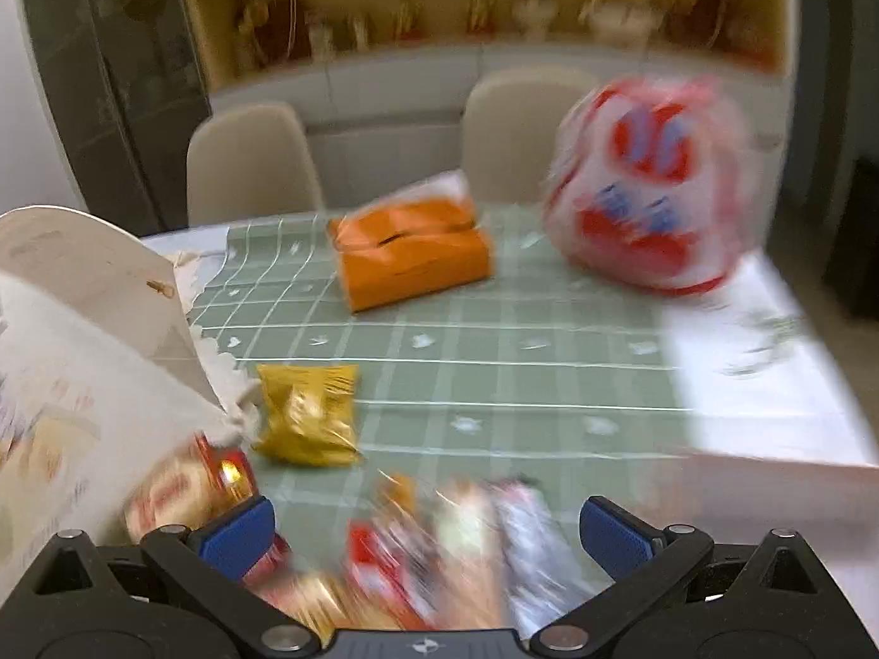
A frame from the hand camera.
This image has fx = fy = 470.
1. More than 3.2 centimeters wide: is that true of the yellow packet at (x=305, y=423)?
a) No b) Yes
b)
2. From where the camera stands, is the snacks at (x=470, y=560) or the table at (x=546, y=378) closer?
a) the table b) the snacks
b)
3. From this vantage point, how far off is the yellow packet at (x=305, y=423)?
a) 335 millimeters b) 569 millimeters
a)
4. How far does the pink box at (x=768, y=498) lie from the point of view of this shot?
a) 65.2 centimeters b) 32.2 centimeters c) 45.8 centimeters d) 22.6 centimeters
d)
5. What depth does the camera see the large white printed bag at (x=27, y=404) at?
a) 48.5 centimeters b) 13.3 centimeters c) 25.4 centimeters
c)
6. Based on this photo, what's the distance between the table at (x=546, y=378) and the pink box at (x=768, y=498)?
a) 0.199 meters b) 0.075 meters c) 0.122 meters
a)
